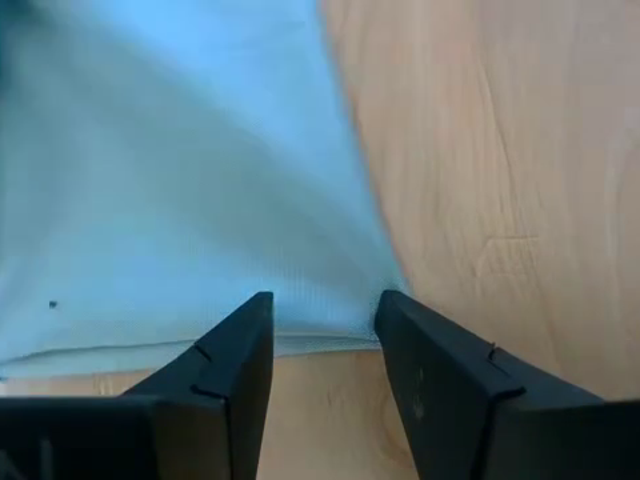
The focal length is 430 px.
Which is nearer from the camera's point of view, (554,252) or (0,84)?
(554,252)

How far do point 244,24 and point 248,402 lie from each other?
110 mm

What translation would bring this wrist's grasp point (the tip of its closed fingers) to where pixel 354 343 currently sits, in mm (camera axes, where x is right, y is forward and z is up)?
(7, 1, -6)

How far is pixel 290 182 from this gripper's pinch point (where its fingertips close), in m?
0.039

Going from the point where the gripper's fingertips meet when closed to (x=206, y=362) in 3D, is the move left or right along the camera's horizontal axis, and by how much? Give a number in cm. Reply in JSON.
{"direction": "left", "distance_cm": 2.0}

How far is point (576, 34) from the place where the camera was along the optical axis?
0.348ft

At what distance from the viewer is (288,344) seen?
114 mm

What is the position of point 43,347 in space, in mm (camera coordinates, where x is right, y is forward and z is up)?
(-91, 134, -35)

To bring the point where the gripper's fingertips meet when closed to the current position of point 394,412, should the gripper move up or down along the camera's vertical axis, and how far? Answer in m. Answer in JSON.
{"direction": "down", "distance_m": 0.022}

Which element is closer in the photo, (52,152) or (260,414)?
(260,414)

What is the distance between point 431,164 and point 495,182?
0.016 metres

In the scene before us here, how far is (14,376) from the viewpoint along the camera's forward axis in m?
0.138

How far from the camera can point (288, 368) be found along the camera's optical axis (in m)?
0.115

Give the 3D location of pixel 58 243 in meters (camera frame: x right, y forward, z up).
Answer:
(-0.090, 0.141, -0.001)

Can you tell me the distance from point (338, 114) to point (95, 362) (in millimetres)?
107

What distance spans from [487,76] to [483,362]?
7.4 cm

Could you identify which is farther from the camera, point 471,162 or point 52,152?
point 52,152

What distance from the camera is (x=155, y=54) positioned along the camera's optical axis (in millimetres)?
140

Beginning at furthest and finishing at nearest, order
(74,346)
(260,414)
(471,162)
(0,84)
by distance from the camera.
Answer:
(0,84)
(74,346)
(471,162)
(260,414)

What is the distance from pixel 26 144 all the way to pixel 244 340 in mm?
132

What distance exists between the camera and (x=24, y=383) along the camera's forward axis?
0.452 ft

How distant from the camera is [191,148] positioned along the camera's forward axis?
131 mm

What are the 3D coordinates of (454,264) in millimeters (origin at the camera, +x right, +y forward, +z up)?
(32, 107, -6)

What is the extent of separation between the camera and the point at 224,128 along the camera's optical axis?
12.8cm

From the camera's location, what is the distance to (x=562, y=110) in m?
0.105

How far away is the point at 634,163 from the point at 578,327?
0.038 m

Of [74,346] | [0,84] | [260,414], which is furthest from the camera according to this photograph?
[0,84]
